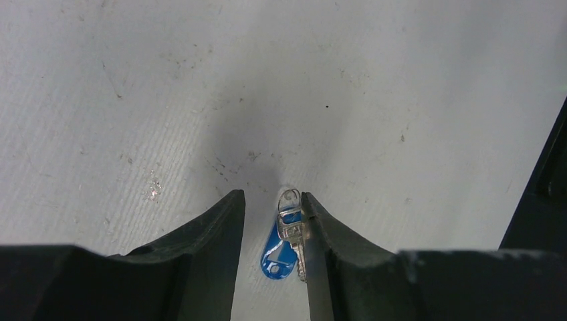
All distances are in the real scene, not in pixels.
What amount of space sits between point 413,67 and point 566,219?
189 millimetres

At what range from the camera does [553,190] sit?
0.737ft

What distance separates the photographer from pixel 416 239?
0.687ft

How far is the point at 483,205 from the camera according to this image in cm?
21.9

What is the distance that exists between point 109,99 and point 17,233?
0.088m

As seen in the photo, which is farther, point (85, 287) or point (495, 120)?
point (495, 120)

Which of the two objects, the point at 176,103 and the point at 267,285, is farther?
the point at 267,285

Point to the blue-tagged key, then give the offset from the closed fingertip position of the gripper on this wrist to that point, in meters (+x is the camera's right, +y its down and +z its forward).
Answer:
(281, 244), offset (0.005, 0.035, 0.038)

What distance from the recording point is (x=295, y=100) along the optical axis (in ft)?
0.599

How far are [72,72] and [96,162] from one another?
5.0 centimetres

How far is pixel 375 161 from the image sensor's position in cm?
19.7

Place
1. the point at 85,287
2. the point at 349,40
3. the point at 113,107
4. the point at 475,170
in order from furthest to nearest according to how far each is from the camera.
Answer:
the point at 475,170, the point at 349,40, the point at 113,107, the point at 85,287

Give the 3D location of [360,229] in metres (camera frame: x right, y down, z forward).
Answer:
(0.054, 0.045, 0.199)

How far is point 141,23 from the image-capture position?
16.1 cm

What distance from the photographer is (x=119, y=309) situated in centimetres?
4.4

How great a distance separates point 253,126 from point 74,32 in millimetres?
109

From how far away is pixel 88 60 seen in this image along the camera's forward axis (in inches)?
6.18

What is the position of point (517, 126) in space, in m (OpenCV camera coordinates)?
(0.181, -0.029, 0.220)
